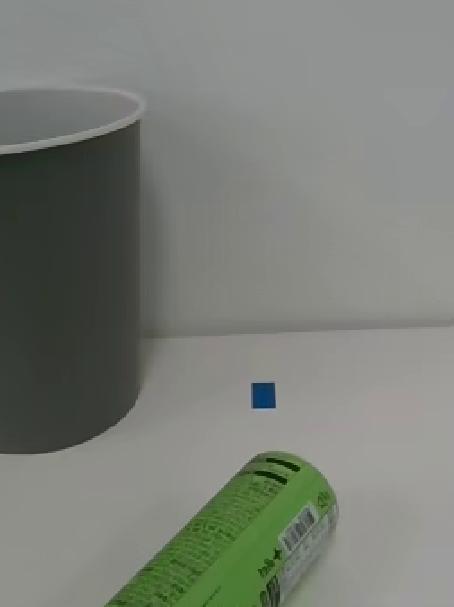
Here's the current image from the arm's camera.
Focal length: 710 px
Where along the depth axis is the spot at pixel (x=218, y=306), counting from the camera? 25.9 inches
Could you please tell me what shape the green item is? A cylinder
what is distance of the spot at pixel (x=212, y=602) to the camera 12.6 inches
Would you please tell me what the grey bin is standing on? The grey bin is standing on a white surface.
Depth-wise, the spot at pixel (x=282, y=243) or the point seen at (x=212, y=589): which comes first? the point seen at (x=212, y=589)
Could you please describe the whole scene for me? A dark grey bin with a pale rim stands on the left of a white surface, in front of a plain, light wall. A green cylindrical container with printed text and a barcode lies on its side in the foreground. A small blue rectangle is on the surface behind it.
